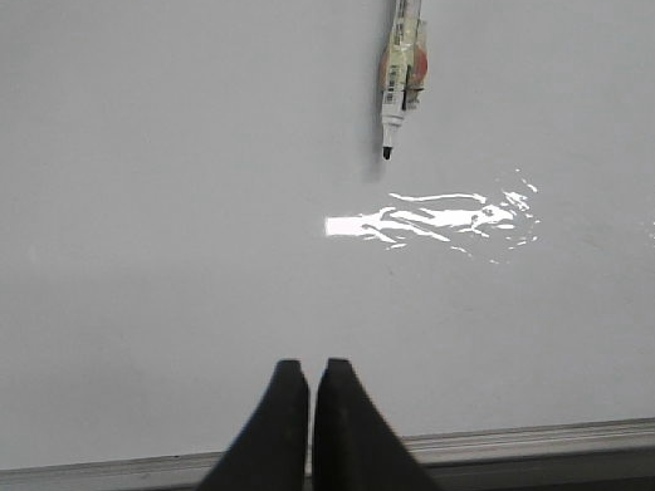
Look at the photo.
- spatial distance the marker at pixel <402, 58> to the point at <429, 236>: 11 centimetres.
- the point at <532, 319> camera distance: 40 centimetres.
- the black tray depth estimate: Black tray not visible.
